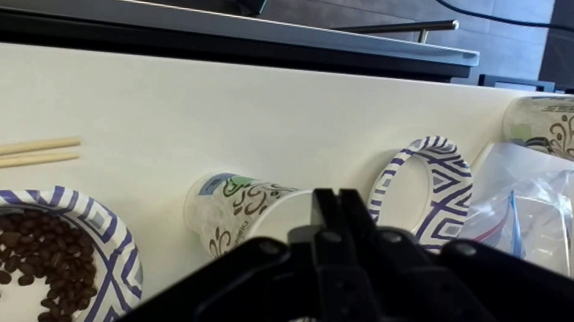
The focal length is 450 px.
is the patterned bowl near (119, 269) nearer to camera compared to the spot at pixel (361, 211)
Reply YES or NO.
NO
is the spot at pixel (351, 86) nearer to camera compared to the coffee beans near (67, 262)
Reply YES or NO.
NO
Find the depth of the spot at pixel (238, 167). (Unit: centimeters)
37 centimeters
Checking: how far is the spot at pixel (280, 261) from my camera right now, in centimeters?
12 centimeters
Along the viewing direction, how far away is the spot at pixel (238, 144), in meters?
0.36 meters
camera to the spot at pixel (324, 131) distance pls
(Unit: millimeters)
414 millimeters
